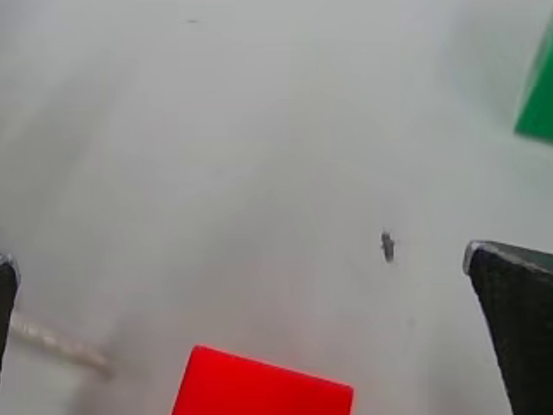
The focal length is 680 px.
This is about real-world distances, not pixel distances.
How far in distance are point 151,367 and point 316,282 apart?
0.044 metres

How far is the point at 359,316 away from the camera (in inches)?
6.17

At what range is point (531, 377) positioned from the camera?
3.60 inches

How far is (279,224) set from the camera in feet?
0.573

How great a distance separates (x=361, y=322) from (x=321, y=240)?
0.025 metres

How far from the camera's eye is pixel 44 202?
18.1 cm

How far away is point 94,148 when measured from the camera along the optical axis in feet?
0.632

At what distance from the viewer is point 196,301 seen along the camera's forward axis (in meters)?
0.162

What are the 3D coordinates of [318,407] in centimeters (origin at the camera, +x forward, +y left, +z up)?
(11.8, -0.7, -3.4)

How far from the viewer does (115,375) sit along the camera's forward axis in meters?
0.151

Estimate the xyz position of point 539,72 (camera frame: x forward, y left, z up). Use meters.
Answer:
(0.181, -0.065, 0.034)

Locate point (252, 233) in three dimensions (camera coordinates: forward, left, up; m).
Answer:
(0.173, 0.006, -0.007)

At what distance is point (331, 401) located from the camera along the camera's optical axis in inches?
4.64

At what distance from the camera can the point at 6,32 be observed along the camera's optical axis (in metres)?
0.224

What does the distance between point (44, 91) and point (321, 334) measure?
11.8cm
